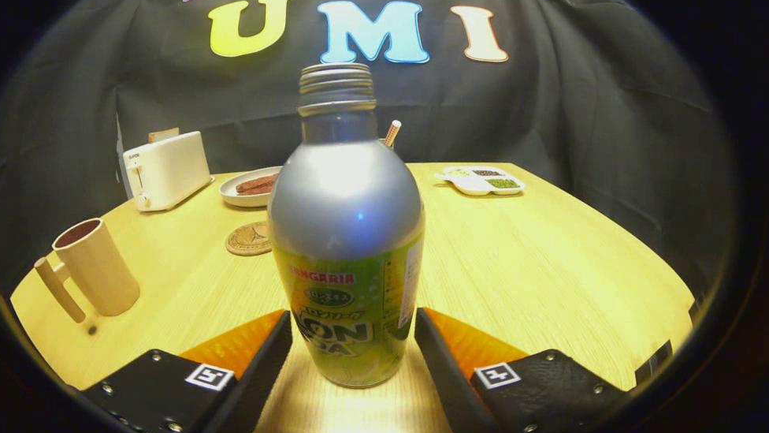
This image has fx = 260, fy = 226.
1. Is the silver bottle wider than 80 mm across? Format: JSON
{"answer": false}
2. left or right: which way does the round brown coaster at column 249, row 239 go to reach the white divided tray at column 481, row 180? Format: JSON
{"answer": "right"}
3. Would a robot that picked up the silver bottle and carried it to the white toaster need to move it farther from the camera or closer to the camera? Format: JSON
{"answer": "farther"}
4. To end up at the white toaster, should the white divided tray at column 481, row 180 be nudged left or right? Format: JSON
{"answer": "left"}
